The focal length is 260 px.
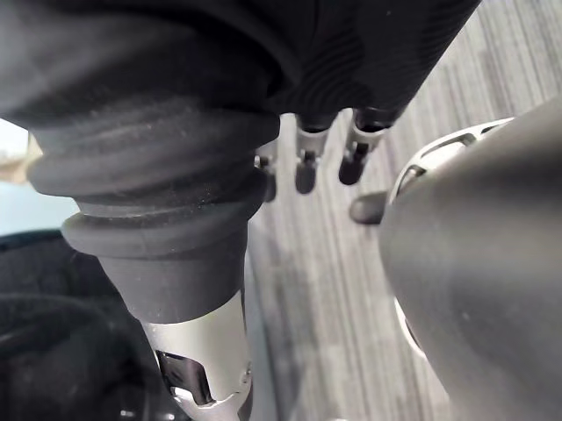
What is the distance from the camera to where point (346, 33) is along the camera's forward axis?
0.06m

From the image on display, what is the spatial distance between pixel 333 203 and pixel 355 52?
0.56 metres

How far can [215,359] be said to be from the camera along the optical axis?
75mm

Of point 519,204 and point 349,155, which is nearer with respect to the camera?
point 519,204

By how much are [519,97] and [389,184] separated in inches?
10.55

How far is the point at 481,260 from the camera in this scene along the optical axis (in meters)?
0.09

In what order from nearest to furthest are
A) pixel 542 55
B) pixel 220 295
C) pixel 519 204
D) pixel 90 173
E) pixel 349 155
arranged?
pixel 90 173 → pixel 220 295 → pixel 519 204 → pixel 349 155 → pixel 542 55

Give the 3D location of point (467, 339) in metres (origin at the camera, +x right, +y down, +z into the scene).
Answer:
(0.074, 0.045, 0.102)

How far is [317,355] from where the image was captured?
620mm

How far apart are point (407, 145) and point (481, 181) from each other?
1.676 ft

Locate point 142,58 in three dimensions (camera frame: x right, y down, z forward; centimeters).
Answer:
(-1.8, -2.2, 3.6)

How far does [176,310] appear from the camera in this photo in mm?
64

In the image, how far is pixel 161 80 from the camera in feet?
0.13

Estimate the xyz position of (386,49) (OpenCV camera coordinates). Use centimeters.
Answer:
(2.8, -4.3, 6.6)

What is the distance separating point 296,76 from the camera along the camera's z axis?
6.5 cm

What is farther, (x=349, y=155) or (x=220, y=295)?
(x=349, y=155)

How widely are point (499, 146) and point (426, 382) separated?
0.62m

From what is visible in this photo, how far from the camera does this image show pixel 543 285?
77mm

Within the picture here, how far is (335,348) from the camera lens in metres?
0.60

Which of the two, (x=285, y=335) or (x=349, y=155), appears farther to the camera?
(x=285, y=335)

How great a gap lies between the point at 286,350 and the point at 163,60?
0.70m

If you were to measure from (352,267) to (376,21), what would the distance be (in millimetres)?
575

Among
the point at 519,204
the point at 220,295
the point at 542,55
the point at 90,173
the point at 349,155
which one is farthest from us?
the point at 542,55
